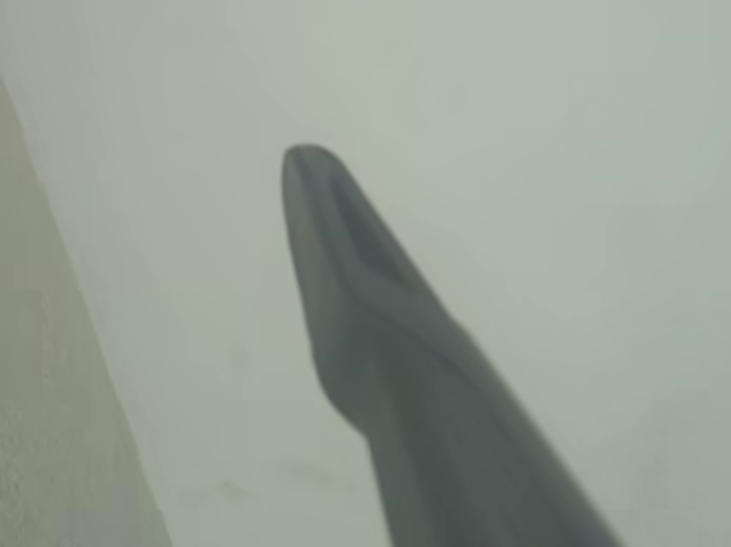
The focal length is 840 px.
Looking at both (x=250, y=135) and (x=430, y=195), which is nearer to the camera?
(x=250, y=135)

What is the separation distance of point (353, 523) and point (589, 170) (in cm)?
51.0

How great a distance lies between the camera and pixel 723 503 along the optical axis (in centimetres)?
109.4

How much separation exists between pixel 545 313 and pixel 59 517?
1.882ft

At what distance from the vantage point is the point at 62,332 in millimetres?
440

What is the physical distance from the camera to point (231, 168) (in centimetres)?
72.1

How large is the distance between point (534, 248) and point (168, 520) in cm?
52.8

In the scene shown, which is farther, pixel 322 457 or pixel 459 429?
pixel 322 457

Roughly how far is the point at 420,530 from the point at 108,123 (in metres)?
0.65

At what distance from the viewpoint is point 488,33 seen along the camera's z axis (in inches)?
26.59

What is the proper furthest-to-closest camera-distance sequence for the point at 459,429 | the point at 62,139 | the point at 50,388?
the point at 62,139
the point at 50,388
the point at 459,429

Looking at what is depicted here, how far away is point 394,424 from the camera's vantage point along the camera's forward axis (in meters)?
0.08

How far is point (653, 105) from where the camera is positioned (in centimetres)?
74.6

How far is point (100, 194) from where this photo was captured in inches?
28.36

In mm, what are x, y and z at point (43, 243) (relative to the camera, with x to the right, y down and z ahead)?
(-170, -13, 431)

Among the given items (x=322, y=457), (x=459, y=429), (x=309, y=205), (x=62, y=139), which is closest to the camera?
(x=459, y=429)

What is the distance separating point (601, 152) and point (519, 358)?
236 millimetres

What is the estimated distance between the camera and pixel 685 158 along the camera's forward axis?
2.576ft

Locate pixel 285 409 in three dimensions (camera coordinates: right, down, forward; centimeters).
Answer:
(-8.7, 14.1, 92.1)

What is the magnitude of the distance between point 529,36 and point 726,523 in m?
0.67

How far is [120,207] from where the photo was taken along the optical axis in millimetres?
733

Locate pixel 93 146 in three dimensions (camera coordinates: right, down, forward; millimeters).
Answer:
(-229, -105, 686)
